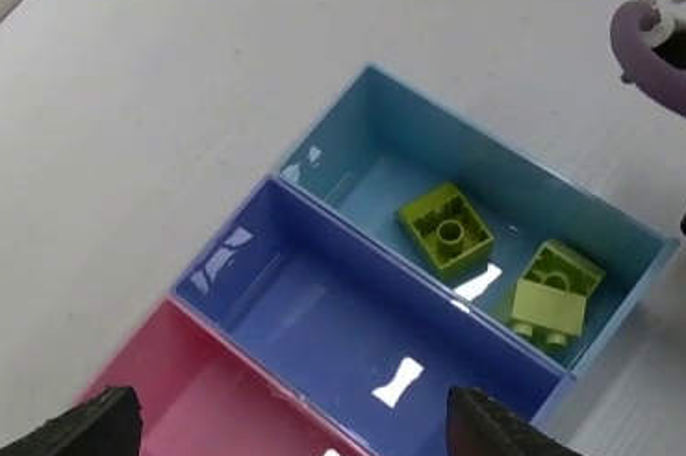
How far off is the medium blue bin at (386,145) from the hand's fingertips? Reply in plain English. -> Distance is 28.3 cm.
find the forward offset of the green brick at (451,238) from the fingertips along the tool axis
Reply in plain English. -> The green brick at (451,238) is 19.2 cm ahead.
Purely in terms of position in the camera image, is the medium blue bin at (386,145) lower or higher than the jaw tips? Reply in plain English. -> The medium blue bin at (386,145) is higher in the camera image.
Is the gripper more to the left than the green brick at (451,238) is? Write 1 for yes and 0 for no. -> 1
